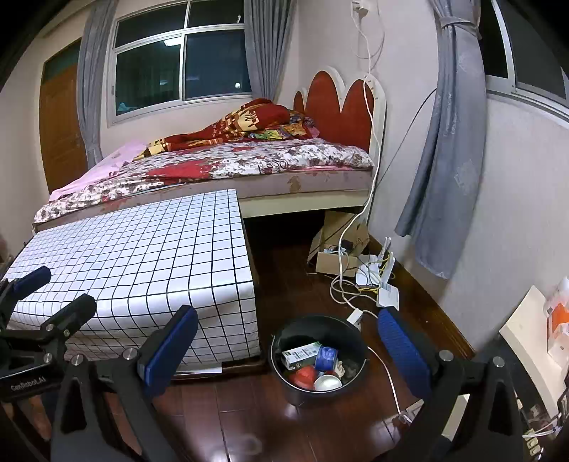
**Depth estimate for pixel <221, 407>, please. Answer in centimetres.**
51.7

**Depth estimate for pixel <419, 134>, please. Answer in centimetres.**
71.2

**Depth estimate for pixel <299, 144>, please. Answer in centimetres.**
124.3

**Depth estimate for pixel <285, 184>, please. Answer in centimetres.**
93.0

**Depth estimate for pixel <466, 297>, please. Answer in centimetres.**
61.0

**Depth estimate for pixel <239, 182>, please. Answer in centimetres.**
86.1

